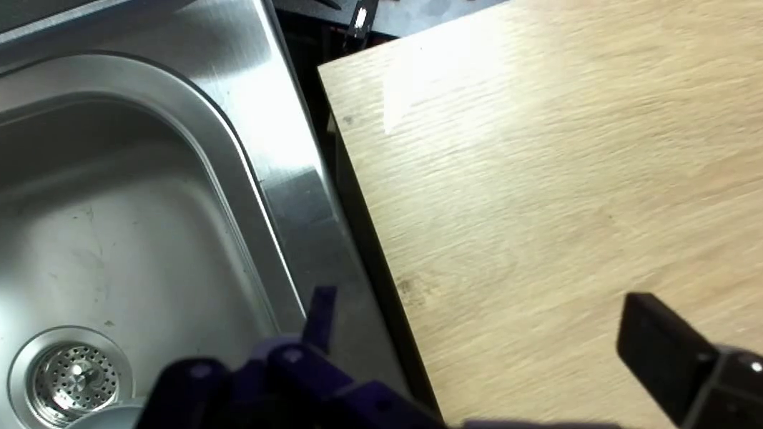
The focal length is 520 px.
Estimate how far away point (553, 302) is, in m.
0.373
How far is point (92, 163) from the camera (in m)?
0.458
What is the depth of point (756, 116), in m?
0.384
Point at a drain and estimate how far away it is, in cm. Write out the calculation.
Pixel: (69, 377)
Edges: (11, 402), (118, 349)
Span in the image = sqrt((118 - 11)**2 + (402 - 349)**2) = 119 px
Actual span ~ 11.3 cm
Depth = focal length * actual span / span in the image = 520 * 11.3 / 119 = 49.4 cm
